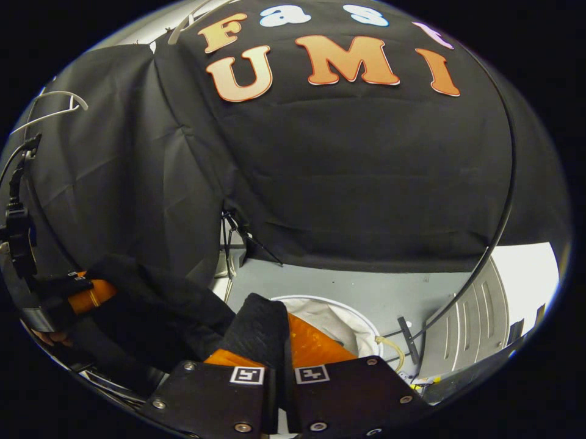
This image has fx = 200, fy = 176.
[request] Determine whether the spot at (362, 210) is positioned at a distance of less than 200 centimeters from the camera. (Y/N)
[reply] Y
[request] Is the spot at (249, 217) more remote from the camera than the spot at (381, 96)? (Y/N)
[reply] Y
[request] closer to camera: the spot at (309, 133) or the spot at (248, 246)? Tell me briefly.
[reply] The spot at (309, 133) is in front.
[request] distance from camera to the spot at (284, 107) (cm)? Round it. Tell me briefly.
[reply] Estimated at 71 centimeters.
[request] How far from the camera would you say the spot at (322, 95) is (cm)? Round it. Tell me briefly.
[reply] 64 centimeters, roughly.
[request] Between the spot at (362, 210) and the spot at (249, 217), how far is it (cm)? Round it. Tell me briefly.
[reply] My estimate is 65 centimeters.
